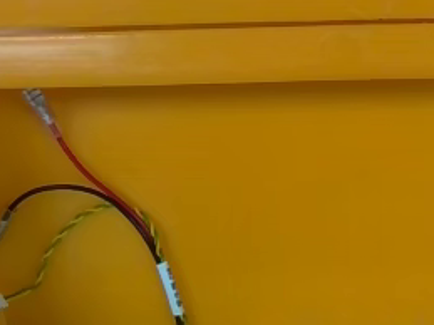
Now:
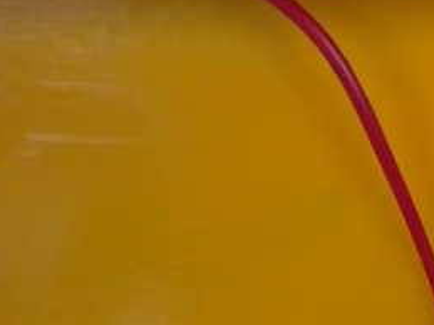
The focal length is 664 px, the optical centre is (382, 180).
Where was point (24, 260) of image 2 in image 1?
[408, 187]
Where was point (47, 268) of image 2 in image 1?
[417, 190]
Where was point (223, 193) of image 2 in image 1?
out of view
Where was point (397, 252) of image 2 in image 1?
out of view
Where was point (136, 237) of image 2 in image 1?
out of view
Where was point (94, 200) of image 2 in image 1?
out of view
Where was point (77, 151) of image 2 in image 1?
out of view
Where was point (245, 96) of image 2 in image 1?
out of view
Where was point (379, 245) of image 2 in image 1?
out of view
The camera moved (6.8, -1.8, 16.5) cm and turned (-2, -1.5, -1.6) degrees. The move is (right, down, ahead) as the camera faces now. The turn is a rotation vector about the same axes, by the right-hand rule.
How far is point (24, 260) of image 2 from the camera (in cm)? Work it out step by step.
Same point in image 1: (408, 187)
Lens distortion: too large to triangulate
Depth ≈ 9.3 cm
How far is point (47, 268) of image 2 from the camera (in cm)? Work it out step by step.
Same point in image 1: (417, 190)
Lens distortion: small
Corrected for the turn = (417, 190) rotated by (2, 1.5, 1.6) degrees = (434, 168)
Disparity in x = 434 - 47 = 387 px
Pixels from centre = 434 - 382 = 52 px
Depth = (focal length × move right - pixels from centre × move ahead) / disparity = (664 × 6.8 - 52 × 16.5) / 387 = (4515.2 - 858) / 387 = 3657.2 / 387 = 9.5 cm
